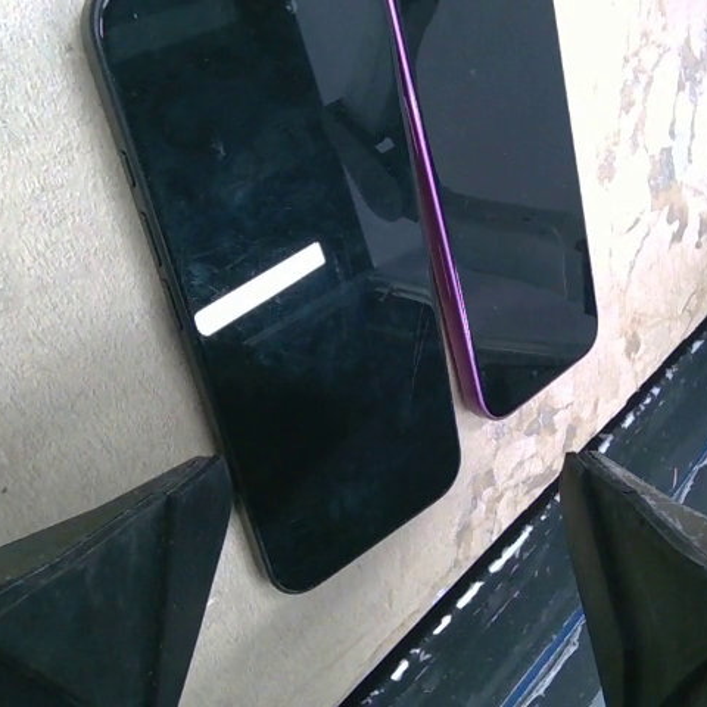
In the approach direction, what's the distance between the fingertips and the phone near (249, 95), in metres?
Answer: Around 0.052m.
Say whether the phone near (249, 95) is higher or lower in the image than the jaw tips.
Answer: Higher.
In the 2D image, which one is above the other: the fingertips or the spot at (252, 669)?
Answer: The fingertips.
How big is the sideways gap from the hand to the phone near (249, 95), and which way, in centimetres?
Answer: Left by 3.1cm.
